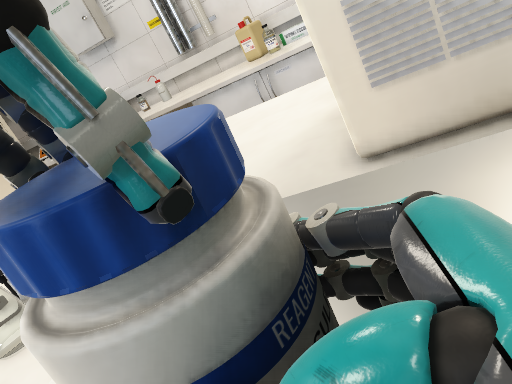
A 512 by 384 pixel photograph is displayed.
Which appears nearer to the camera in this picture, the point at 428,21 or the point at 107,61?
the point at 428,21

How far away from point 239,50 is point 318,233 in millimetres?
3178

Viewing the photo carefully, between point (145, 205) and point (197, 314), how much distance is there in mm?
24

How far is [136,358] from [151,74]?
353.2 centimetres

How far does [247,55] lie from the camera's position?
281.1 centimetres

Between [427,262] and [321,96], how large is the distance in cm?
106.7

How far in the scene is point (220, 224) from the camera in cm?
9.2

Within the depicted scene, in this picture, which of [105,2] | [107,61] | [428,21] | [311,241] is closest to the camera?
[311,241]

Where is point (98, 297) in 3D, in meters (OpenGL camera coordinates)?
(-0.032, -0.021, -0.085)

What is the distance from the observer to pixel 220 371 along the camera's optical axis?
0.276 feet

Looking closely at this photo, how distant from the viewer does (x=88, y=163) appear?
6.6cm

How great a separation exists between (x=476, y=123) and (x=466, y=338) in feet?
1.93

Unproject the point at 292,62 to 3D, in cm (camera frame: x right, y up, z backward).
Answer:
(21.0, 74.4, -243.3)

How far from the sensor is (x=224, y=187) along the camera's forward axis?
0.296ft

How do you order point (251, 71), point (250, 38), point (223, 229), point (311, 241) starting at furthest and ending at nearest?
point (250, 38), point (251, 71), point (311, 241), point (223, 229)

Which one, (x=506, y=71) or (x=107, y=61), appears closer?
(x=506, y=71)

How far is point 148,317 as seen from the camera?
7.8 cm

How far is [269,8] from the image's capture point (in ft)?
9.56

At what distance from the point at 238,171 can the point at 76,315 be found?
4.6 cm

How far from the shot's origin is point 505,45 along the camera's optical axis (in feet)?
1.65

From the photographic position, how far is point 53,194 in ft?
0.28

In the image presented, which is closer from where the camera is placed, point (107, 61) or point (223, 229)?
point (223, 229)

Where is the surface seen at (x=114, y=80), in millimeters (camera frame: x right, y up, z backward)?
(-1165, 918, -3488)
